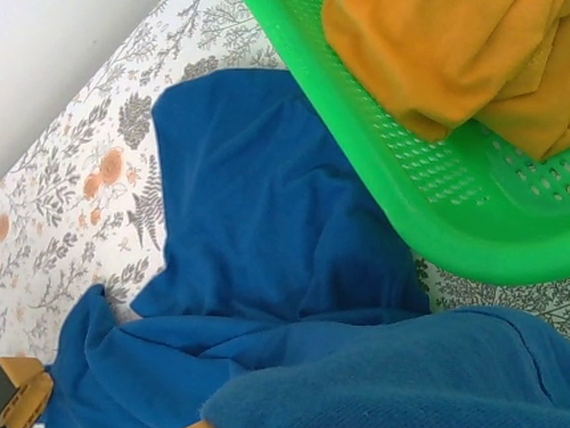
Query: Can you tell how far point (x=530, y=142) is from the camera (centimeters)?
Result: About 29.9 centimeters.
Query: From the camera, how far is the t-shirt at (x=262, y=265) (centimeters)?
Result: About 39.4 centimeters.
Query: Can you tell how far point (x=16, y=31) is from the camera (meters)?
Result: About 0.571 meters.
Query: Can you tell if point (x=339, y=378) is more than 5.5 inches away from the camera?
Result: No.
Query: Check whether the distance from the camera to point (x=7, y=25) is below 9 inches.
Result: No.
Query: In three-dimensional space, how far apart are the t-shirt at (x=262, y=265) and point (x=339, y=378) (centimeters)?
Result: About 30.6 centimeters.
